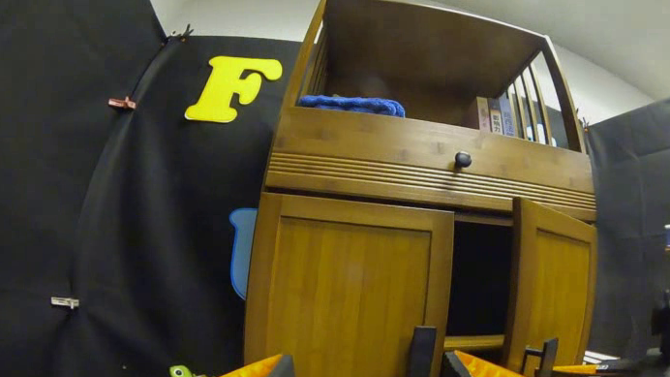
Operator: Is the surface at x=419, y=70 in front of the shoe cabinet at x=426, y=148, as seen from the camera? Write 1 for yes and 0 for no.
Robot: 0
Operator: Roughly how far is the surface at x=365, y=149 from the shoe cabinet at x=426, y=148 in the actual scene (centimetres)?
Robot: Around 9.3 cm, point to point.
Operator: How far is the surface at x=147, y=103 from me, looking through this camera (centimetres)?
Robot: 91.7 cm.
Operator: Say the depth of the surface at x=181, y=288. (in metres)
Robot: The camera is 0.775 m from the surface at x=181, y=288.
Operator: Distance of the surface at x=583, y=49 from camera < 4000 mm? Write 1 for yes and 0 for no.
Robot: 1
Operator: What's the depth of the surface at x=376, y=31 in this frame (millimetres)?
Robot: Around 725 mm.
